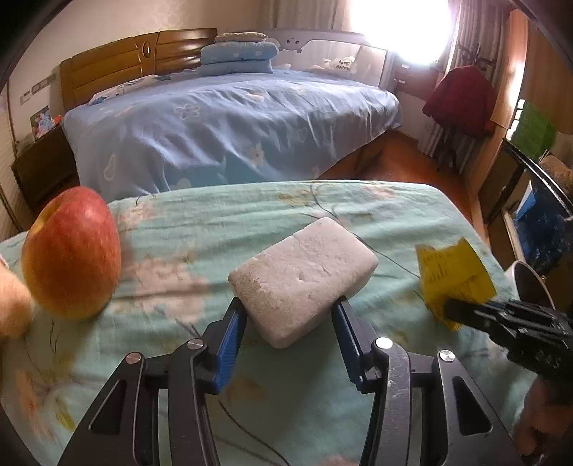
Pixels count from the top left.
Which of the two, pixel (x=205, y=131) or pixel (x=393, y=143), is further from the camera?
pixel (x=393, y=143)
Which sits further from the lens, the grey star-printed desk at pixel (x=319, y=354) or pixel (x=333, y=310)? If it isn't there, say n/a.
n/a
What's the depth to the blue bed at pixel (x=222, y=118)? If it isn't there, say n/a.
27.4 centimetres
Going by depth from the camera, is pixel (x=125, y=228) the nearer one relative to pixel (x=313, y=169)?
yes
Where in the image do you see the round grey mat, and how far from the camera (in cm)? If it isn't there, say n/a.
n/a
